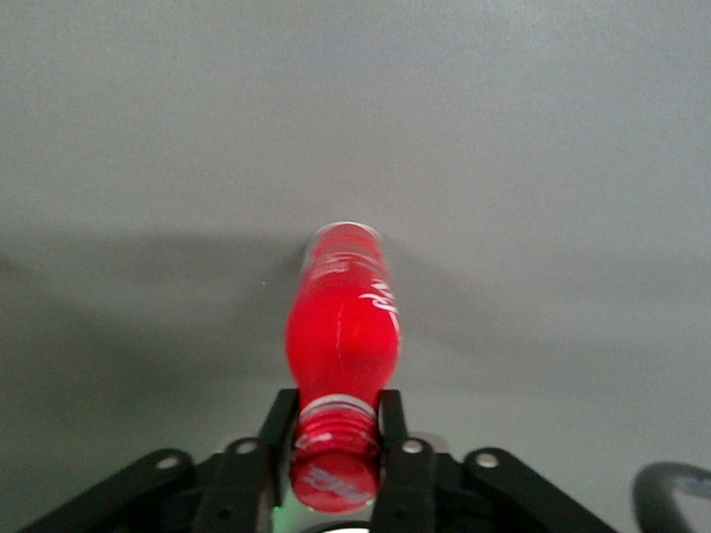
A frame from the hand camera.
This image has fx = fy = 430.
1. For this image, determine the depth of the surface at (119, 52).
Looking through the camera, the surface at (119, 52) is about 241 millimetres away.
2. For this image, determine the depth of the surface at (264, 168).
Looking through the camera, the surface at (264, 168) is about 267 millimetres away.
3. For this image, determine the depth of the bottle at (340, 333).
Looking through the camera, the bottle at (340, 333) is about 150 millimetres away.
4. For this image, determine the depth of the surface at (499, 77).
Looking through the camera, the surface at (499, 77) is about 251 millimetres away.
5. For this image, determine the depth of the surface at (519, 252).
Looking through the camera, the surface at (519, 252) is about 291 millimetres away.
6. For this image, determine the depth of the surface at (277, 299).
Looking through the camera, the surface at (277, 299) is about 299 millimetres away.
